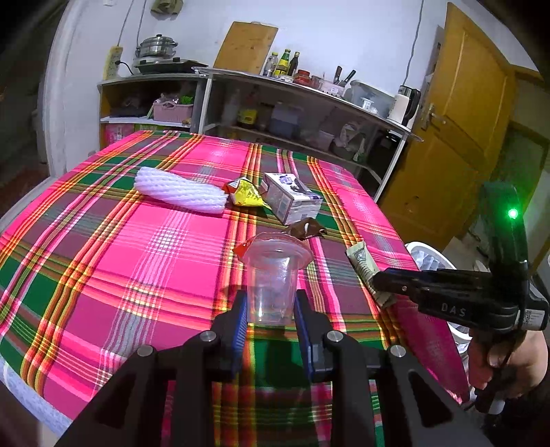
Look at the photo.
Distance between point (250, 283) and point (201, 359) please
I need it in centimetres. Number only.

5.2

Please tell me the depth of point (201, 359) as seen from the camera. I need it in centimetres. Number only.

6.3

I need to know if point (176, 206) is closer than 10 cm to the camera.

no

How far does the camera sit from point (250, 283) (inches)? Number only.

4.3

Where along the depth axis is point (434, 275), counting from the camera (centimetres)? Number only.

17.3

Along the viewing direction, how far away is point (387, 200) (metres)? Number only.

1.170

